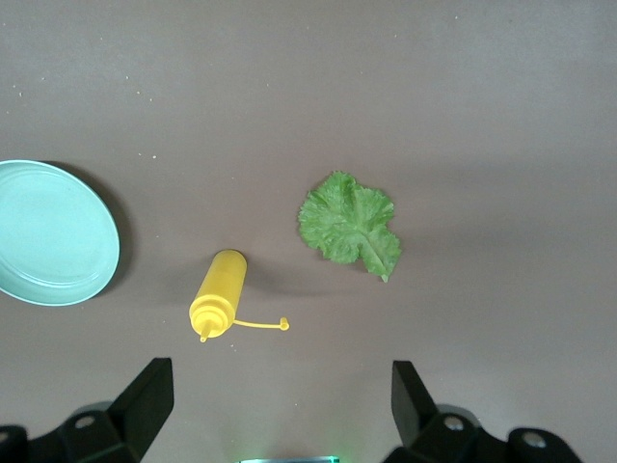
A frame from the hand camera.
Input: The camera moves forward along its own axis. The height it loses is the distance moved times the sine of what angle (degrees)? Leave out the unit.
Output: 70
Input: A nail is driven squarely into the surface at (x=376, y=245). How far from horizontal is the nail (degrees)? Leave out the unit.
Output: 69
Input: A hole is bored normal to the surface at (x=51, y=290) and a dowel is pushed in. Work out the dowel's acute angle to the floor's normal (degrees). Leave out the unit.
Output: 32
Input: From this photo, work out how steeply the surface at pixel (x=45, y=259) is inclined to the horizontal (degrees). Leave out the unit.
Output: 1
